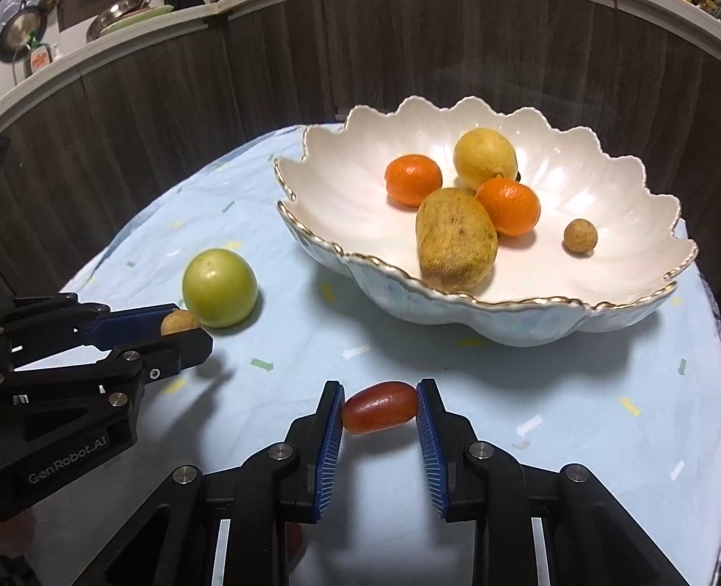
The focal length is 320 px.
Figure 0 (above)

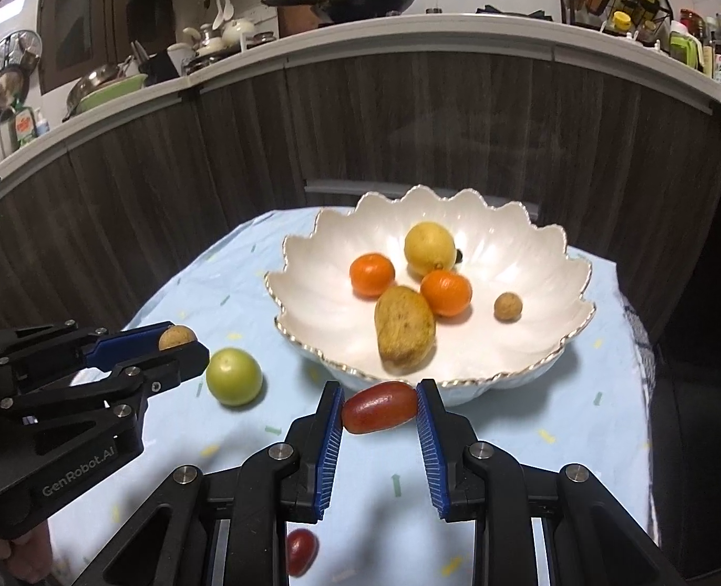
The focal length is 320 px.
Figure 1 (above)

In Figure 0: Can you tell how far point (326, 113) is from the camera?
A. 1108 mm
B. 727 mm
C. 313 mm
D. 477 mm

B. 727 mm

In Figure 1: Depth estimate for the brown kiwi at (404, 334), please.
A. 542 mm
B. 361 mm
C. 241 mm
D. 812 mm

C. 241 mm

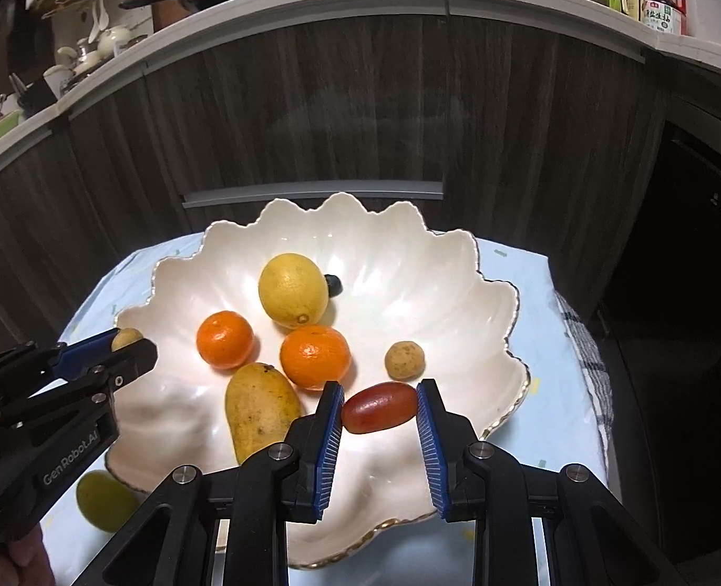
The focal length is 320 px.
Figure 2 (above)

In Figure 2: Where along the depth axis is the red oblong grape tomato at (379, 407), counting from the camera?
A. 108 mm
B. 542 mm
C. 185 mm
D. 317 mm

A. 108 mm

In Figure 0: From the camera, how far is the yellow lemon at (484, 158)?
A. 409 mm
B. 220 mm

B. 220 mm

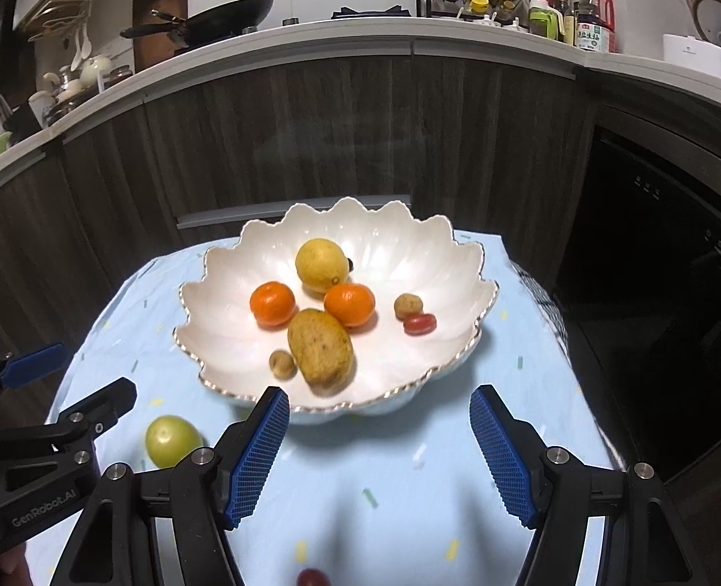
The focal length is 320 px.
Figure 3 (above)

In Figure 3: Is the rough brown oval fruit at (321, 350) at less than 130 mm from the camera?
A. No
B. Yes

A. No

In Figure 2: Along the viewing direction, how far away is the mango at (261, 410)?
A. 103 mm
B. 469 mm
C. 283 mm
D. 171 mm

D. 171 mm

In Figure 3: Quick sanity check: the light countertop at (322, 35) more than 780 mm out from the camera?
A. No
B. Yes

A. No

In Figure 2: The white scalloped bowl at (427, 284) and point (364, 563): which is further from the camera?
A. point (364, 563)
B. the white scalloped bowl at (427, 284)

B. the white scalloped bowl at (427, 284)

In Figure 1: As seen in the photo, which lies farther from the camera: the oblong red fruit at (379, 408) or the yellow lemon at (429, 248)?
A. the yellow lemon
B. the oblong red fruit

A. the yellow lemon

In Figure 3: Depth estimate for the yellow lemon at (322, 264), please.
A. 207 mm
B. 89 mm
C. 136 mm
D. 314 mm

D. 314 mm

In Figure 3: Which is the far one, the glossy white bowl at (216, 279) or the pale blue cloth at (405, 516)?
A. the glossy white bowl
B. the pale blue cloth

A. the glossy white bowl

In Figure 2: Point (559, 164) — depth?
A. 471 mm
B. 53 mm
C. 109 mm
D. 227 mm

A. 471 mm

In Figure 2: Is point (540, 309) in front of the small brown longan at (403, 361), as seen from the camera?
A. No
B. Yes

A. No

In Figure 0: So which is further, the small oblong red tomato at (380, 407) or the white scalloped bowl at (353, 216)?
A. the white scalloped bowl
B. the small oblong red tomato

A. the white scalloped bowl

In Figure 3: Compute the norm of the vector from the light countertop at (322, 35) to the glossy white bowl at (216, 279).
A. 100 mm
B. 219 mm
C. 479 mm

C. 479 mm

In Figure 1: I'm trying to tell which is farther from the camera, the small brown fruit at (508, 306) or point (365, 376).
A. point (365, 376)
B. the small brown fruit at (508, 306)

B. the small brown fruit at (508, 306)

